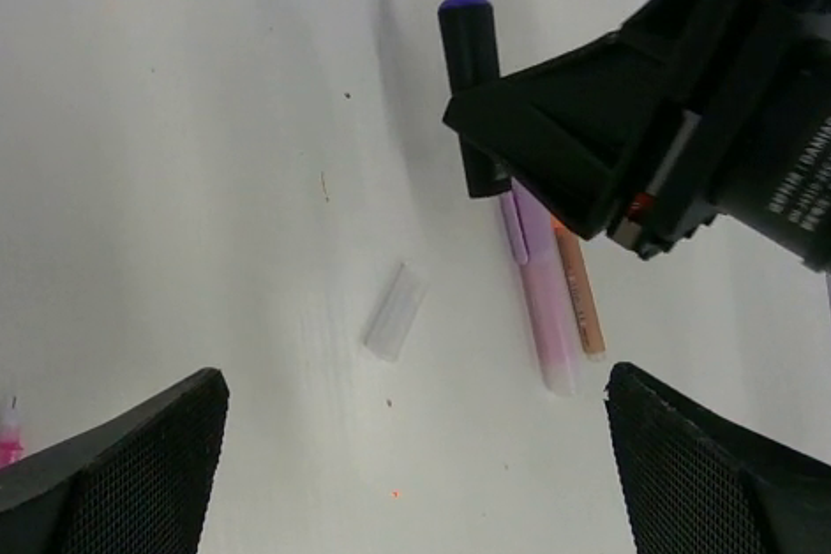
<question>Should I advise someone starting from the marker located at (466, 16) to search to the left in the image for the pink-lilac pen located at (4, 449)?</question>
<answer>Yes.</answer>
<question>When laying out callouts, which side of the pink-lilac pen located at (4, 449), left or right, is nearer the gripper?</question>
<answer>Right.</answer>
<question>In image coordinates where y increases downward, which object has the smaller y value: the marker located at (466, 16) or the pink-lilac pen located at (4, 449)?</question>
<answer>The marker.</answer>
